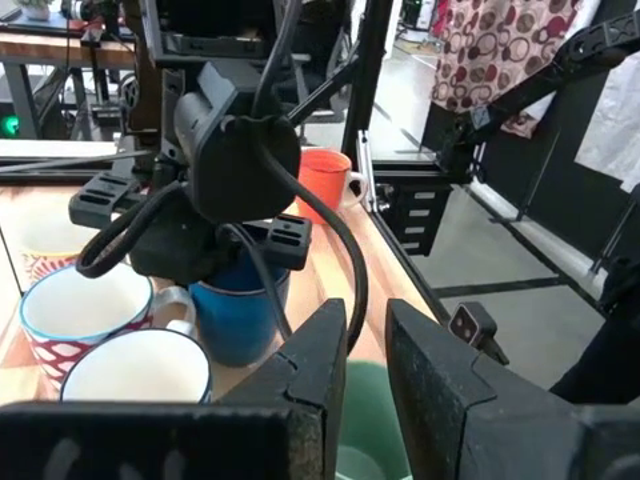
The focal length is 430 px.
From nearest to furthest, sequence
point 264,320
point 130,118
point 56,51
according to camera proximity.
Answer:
point 264,320, point 130,118, point 56,51

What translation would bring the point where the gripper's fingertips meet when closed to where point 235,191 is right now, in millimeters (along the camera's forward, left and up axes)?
(122, 58, 46)

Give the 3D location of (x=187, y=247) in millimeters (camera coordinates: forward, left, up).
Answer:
(282, 86, -5)

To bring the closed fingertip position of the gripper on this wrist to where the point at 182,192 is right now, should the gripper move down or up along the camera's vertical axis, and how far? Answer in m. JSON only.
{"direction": "up", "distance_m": 0.051}

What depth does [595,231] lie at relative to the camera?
2.349 meters

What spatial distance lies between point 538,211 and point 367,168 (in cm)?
228.6

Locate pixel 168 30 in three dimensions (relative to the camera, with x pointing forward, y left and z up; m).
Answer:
(0.248, 0.086, 0.120)

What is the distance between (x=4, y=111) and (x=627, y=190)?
116.47 inches

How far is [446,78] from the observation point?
9.885 ft

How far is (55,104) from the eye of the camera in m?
2.019

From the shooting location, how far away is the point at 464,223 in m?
2.695

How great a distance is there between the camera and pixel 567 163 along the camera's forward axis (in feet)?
7.960

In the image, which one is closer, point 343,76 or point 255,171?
point 255,171

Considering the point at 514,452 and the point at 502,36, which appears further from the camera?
the point at 502,36

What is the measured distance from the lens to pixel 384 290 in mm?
599

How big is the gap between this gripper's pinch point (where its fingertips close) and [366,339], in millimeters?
422

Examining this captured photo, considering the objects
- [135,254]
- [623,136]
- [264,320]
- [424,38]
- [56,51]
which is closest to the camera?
[135,254]

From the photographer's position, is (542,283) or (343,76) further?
(542,283)

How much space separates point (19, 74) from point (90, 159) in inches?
44.06

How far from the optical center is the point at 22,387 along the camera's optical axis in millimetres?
411

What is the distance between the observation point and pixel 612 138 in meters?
2.146

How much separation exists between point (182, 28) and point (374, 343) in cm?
38.6

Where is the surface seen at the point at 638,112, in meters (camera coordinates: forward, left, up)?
(2.011, -1.519, 0.608)

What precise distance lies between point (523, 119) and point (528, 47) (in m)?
0.402

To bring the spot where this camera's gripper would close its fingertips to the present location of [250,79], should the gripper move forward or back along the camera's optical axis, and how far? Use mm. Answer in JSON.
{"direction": "forward", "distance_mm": 109}

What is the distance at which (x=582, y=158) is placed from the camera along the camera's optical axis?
2.320m

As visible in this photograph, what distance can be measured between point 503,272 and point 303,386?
2424 mm
